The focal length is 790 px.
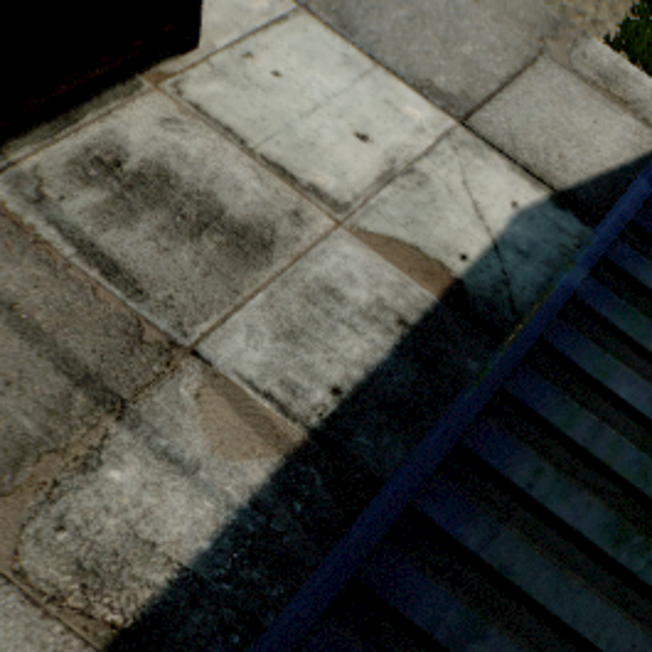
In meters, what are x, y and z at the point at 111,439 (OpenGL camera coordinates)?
(-1.40, -0.79, -5.44)

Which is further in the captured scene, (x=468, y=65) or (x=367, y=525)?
(x=468, y=65)

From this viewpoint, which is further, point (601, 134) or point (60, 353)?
point (601, 134)

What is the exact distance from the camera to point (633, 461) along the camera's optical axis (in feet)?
8.53

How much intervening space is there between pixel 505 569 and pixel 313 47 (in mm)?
7112

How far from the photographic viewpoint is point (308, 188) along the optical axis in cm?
726

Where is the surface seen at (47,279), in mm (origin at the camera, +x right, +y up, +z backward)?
(-1963, 285, -6115)

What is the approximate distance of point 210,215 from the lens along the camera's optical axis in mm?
6819

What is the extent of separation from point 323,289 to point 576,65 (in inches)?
194

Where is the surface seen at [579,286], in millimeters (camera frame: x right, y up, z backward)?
(1008, 146, -3052)

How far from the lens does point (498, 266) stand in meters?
7.20

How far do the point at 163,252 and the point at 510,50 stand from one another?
5.06 metres

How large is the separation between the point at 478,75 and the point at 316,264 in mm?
3508

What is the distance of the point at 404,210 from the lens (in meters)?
7.36

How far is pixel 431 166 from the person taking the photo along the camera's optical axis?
7805 mm

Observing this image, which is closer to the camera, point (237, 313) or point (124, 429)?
point (124, 429)

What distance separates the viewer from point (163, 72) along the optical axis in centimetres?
772

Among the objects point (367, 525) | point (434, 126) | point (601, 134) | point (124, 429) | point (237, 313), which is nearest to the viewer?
point (367, 525)

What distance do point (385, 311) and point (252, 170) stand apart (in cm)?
175

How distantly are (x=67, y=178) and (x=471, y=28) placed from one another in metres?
5.02

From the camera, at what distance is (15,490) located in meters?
5.10

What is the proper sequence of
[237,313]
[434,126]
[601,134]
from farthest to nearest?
[601,134] > [434,126] > [237,313]

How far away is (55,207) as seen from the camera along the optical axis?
6526 millimetres
